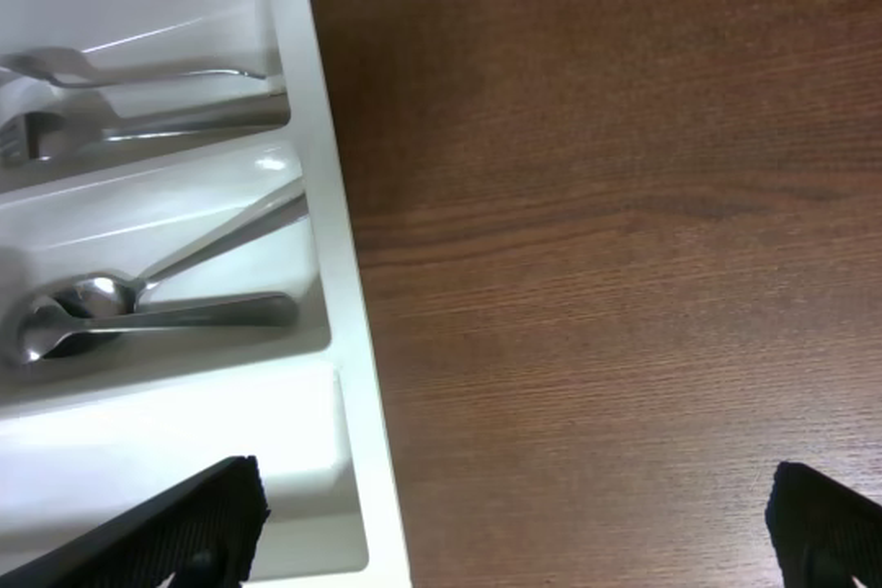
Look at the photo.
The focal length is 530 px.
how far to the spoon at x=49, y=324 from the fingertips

around 33.8 cm

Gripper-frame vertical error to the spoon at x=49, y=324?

7.1 cm down

